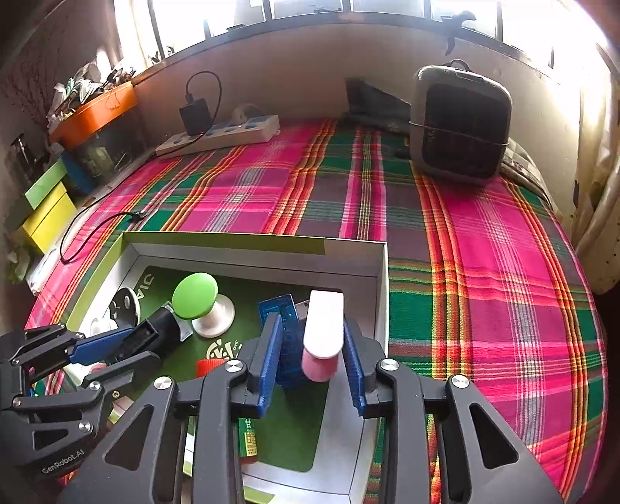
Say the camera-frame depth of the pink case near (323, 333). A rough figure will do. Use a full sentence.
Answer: Seen from the camera, the pink case near (323, 333) lies at a depth of 10 centimeters.
